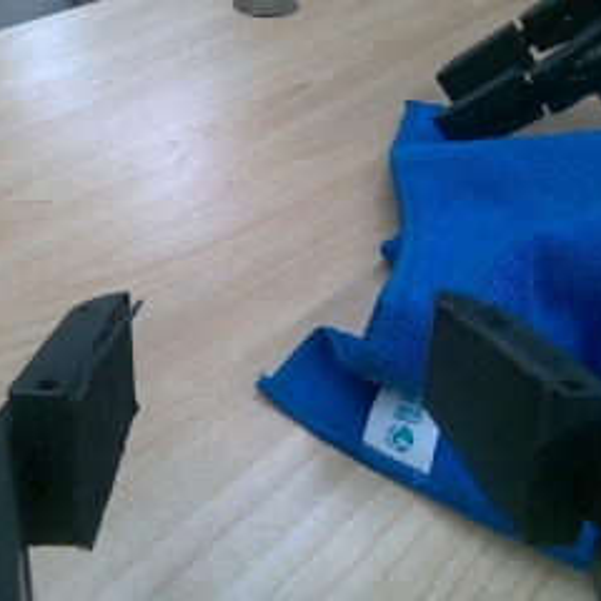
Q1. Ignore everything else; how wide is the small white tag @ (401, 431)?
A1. About 0.8 inches

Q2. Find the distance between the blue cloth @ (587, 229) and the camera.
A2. About 5.8 inches

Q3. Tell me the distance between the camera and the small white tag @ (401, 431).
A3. About 6.4 inches

